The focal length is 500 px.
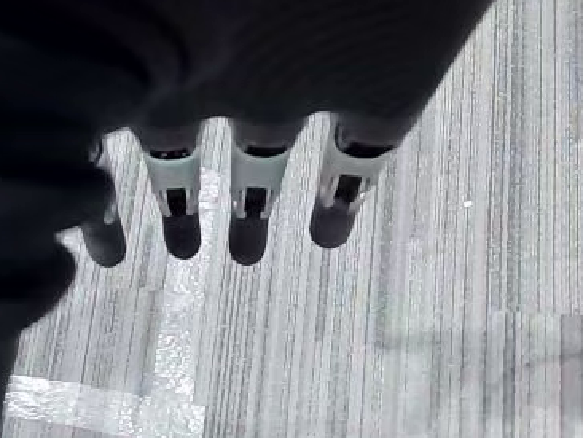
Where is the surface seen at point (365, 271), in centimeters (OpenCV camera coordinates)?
(8.3, 6.2, 61.0)

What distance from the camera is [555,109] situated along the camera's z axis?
2.175ft

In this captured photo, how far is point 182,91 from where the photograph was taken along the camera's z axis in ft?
0.27

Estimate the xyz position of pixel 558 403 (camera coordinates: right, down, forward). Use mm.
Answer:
(271, 194, 569)

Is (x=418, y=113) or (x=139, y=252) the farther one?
(x=139, y=252)

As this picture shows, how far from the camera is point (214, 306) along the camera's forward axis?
1.981 feet

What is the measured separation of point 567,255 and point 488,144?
14.8 centimetres

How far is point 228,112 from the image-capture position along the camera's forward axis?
9.6cm

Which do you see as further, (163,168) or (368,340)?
(368,340)

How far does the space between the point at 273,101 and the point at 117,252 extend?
0.466 ft

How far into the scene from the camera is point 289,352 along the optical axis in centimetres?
58.4

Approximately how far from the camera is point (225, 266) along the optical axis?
0.62 metres

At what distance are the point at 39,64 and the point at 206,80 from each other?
0.03 metres

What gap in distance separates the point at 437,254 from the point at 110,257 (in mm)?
466

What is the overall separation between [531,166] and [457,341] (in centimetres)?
21.1

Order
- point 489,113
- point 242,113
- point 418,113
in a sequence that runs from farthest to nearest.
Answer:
point 489,113 → point 418,113 → point 242,113

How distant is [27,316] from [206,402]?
0.56 meters

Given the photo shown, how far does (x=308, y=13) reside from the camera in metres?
0.07

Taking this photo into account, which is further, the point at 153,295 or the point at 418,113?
the point at 153,295

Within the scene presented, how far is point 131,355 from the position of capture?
1.946 ft

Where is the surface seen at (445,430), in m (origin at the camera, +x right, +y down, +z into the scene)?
(0.163, 0.227, 0.557)

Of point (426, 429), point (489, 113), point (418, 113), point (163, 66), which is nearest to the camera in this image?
point (163, 66)

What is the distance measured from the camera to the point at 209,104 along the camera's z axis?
0.09m
